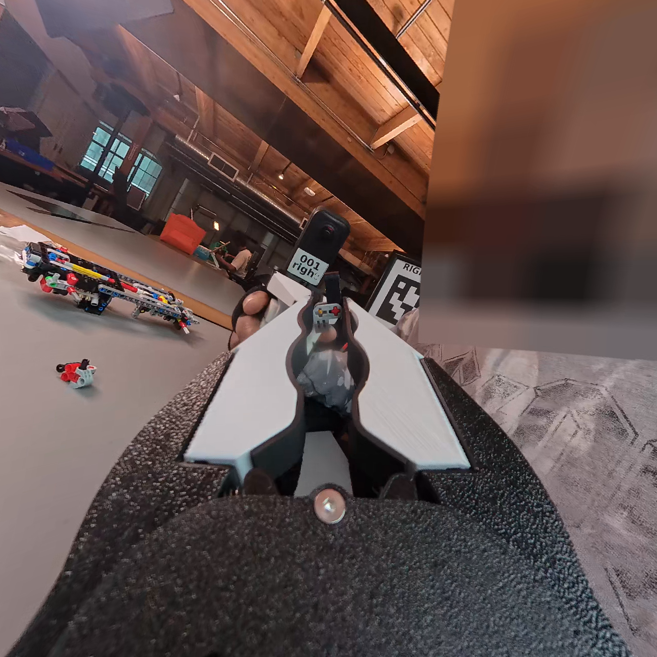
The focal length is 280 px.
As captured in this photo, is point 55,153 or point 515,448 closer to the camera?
point 515,448

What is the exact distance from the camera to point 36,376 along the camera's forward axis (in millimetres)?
223

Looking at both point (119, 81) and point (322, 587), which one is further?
point (119, 81)

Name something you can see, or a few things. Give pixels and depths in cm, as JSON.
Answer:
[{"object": "grey connector", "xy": [326, 314], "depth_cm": 14.2}]

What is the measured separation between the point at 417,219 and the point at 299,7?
2.845 m

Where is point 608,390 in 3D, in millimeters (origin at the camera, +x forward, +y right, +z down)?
(204, 207, 46)

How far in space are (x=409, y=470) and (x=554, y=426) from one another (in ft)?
0.760

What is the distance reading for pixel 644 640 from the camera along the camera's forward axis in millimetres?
146

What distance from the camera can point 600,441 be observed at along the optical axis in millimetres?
196

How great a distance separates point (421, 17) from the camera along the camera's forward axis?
2.361 meters

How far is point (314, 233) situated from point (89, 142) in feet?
18.605

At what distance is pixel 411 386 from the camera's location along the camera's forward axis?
0.273 feet

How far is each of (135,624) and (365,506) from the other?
1.47 inches

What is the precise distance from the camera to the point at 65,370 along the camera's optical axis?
0.774 ft

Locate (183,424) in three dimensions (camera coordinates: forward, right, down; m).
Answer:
(0.071, -0.037, 0.025)

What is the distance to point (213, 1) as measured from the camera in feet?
9.586

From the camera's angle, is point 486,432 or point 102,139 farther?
point 102,139

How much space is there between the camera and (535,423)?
0.232 metres
